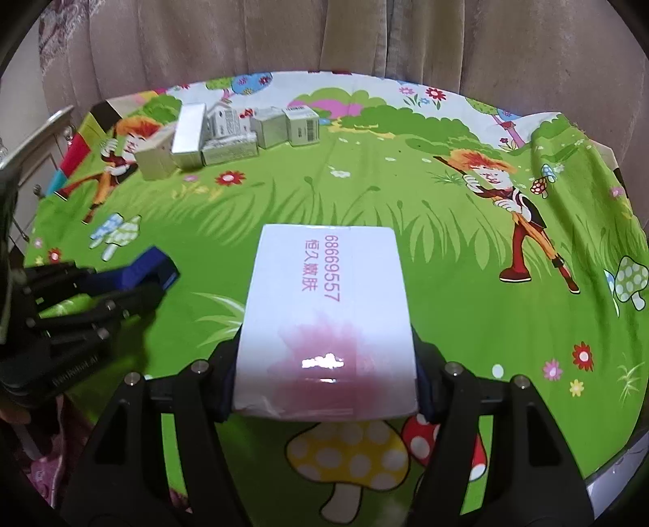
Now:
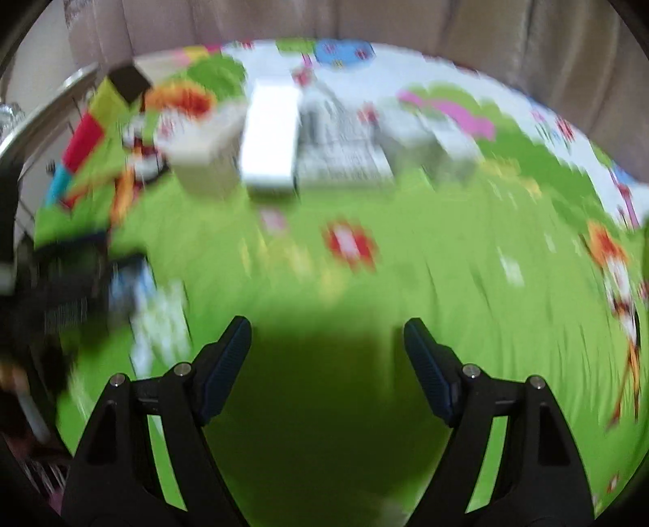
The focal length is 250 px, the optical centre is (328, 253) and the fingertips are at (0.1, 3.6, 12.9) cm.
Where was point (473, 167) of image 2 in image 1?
[323, 128]
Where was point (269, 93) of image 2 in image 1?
[188, 110]
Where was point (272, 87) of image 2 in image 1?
[190, 106]
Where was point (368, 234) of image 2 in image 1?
[241, 172]
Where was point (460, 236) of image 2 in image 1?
[301, 163]
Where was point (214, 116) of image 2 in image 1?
[159, 132]
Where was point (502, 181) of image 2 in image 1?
[353, 133]
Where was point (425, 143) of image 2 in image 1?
[282, 120]
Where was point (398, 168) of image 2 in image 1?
[261, 137]
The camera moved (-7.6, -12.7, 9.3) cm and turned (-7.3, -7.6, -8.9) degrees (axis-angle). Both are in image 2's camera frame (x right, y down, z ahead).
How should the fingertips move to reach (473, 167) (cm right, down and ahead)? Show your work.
In image 1: (323, 128)
Lens distortion: too large to triangulate
Depth ~ 19.4 cm
Right of the camera ~ 13.5 cm
Down from the camera ~ -8.0 cm
From the fingertips = (right, down, depth) - fingertips = (13.5, -8.0, 19.4) - (0.1, 3.6, 12.9) = (13.4, -11.6, 6.5) cm
Between the fingers? no
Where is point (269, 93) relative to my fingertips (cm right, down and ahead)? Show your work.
In image 1: (188, 110)
Lens distortion: too large to triangulate
Depth ~ 15.7 cm
Right of the camera ~ -4.4 cm
Down from the camera ~ -12.0 cm
From the fingertips = (right, down, depth) - fingertips = (-4.4, -12.0, 15.7) - (0.1, 3.6, 12.9) = (-4.5, -15.6, 2.8) cm
Between the fingers? no
